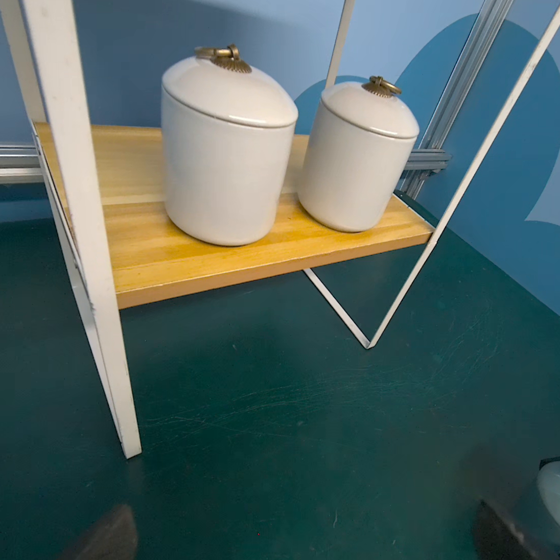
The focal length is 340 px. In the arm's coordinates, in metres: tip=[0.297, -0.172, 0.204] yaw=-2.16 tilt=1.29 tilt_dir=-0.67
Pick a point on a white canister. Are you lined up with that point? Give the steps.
White canister: pixel (229, 111)
Where the gripper would land if lowered straight down: below the picture
Gap right in the picture ≈ -0.048 m
Gap up in the picture ≈ 0.149 m
Picture right, in the arm's axes = (cos(yaw), sin(yaw)) = (cos(-2.16), sin(-2.16)) = (-0.556, -0.831)
Picture up, in the arm's axes = (-sin(yaw), cos(yaw)) = (0.831, -0.556)
Move = gap right × picture right + gap up × picture up = -0.048 × (-0.556, -0.831) + 0.149 × (0.831, -0.556) = (0.151, -0.043) m
Target = tip + move = (0.297, -0.172) + (0.151, -0.043) = (0.448, -0.215) m
Distance to move = √(0.151² + (-0.043)²) = 0.157 m
Lined up (within 0.02 m)? 0.157 ≥ 0.02, so no
